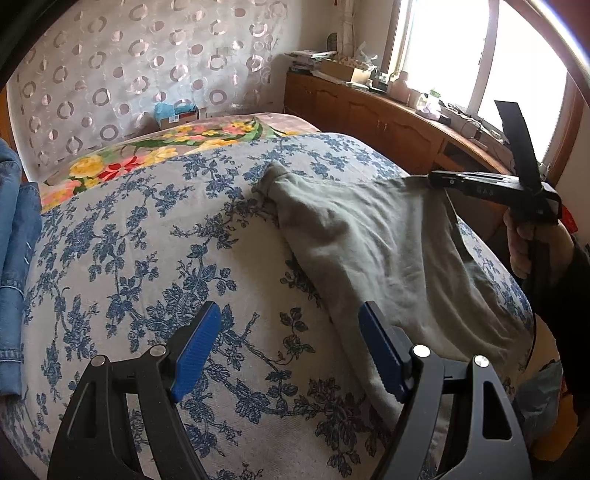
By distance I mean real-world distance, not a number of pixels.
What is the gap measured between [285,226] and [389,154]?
131.1 centimetres

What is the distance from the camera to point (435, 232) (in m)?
0.202

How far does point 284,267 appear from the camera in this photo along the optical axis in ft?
0.560

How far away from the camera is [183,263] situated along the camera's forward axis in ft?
0.529

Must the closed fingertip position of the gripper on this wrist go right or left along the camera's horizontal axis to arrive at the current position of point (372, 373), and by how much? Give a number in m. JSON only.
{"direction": "right", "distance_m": 0.048}

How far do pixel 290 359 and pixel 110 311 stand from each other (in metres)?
0.132

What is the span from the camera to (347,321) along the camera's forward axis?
132 millimetres

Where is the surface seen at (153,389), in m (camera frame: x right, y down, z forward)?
(-0.041, 0.043, 0.050)

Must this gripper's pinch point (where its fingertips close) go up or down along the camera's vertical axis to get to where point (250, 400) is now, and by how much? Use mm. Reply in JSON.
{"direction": "down", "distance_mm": 51}

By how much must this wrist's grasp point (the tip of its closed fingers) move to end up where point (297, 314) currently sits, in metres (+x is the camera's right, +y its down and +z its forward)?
(0.006, 0.009, 0.016)

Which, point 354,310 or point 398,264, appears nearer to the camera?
point 354,310

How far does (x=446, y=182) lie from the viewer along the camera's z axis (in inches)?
8.75

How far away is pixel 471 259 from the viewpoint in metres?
0.188

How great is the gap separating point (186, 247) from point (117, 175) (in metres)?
0.752

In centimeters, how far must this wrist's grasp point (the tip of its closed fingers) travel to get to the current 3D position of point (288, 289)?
2.9

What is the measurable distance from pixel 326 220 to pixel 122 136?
186.7 centimetres

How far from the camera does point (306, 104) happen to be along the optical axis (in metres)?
1.587

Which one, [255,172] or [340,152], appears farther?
[340,152]

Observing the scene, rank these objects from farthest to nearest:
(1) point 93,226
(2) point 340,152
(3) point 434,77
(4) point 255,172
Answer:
1. (3) point 434,77
2. (2) point 340,152
3. (4) point 255,172
4. (1) point 93,226

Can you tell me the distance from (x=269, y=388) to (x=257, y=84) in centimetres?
203.5

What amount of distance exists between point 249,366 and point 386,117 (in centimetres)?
143.0

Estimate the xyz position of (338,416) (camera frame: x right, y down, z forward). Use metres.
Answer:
(0.029, 0.097, 0.103)

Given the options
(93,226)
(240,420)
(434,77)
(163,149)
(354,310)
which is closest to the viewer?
(240,420)

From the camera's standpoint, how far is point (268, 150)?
0.295 meters

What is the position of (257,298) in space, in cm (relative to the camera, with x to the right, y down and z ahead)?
(-2.1, 3.4, 15.1)

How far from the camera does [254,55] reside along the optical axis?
4.324 ft

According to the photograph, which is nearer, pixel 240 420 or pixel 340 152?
pixel 240 420
